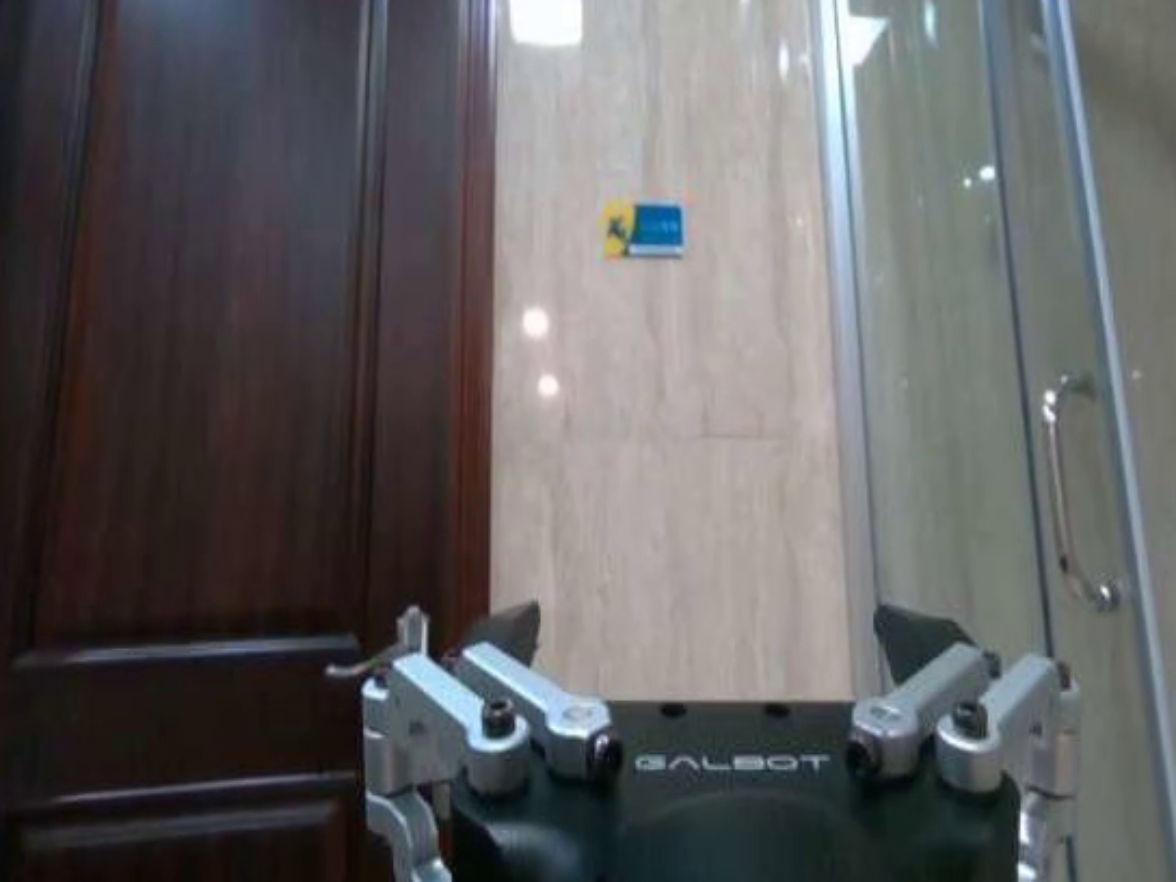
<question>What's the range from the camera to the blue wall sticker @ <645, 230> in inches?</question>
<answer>41.3</answer>
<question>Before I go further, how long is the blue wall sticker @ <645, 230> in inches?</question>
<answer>4.5</answer>
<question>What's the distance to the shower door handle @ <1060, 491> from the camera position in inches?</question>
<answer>24.3</answer>
